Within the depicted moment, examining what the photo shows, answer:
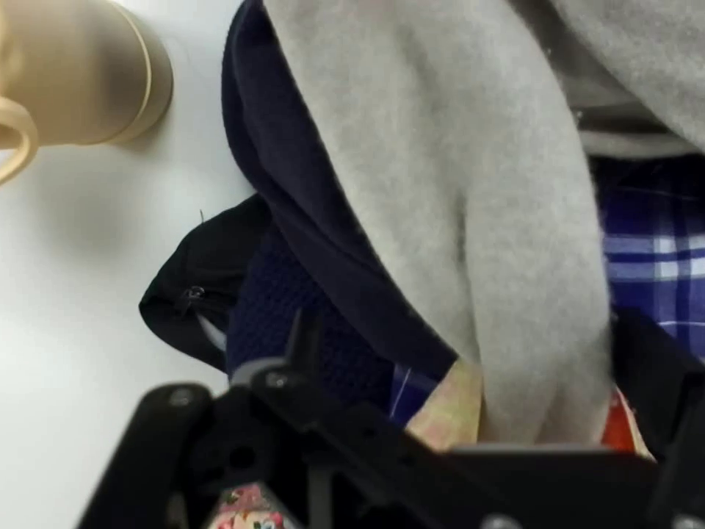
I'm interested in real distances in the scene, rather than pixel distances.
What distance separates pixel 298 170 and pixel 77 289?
0.280 m

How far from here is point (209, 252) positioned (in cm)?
38.7

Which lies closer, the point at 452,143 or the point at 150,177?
the point at 452,143

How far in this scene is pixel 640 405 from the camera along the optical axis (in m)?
0.140

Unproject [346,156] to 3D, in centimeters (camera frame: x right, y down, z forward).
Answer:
(-0.2, -3.3, 16.2)

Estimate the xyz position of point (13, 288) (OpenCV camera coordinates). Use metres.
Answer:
(-0.269, 0.019, 0.434)

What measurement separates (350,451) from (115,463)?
0.130 ft

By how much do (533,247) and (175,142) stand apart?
1.062 ft

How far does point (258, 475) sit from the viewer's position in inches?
4.55

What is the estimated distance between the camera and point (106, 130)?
31.7 cm

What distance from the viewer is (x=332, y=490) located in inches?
3.82

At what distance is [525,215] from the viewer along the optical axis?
142mm

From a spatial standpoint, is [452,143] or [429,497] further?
[452,143]

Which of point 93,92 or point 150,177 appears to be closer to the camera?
point 93,92

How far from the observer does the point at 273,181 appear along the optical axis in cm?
27.0

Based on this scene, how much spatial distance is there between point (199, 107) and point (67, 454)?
1.049 ft

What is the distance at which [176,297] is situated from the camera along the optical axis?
0.397 meters
